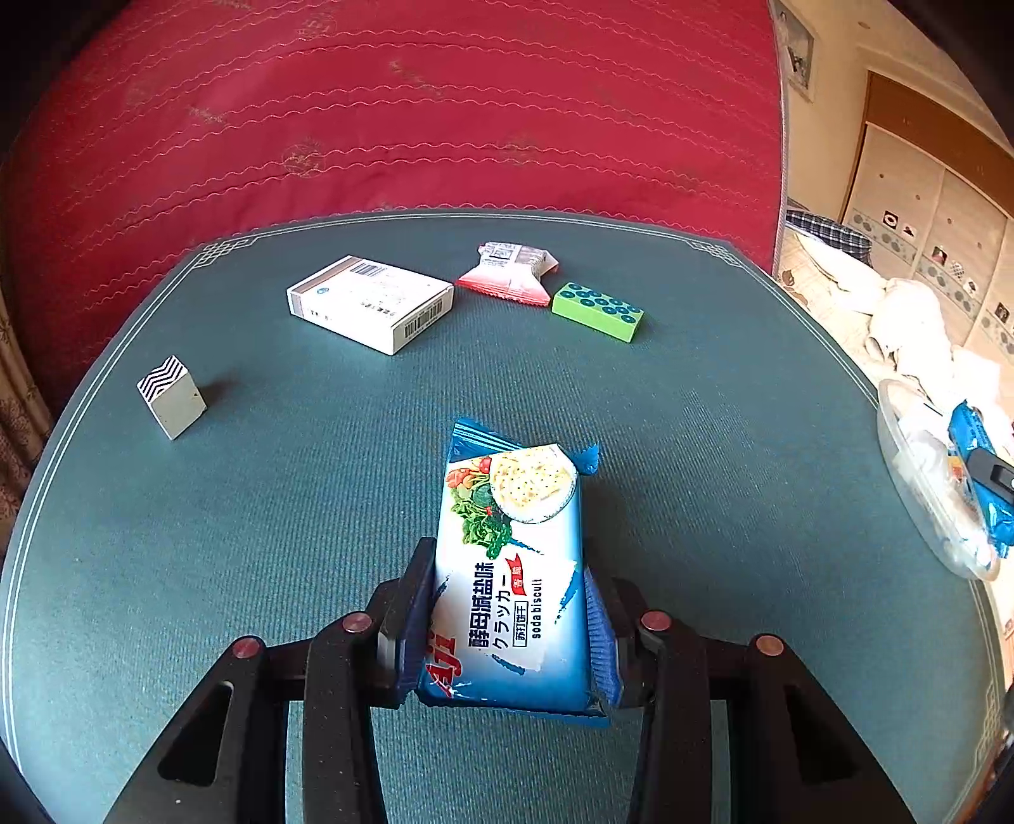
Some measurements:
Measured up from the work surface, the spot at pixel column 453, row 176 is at 24 mm.
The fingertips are 17 mm off the work surface.
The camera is 139 mm above the work surface.
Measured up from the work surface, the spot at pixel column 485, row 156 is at 56 mm.
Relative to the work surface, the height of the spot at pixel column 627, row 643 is 59 mm.
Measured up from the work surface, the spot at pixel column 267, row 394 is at 0 mm.
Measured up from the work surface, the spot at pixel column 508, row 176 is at 27 mm.
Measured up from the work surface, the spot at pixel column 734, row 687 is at 63 mm.
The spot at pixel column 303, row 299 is 18 mm above the work surface.
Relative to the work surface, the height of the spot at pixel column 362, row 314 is 20 mm.
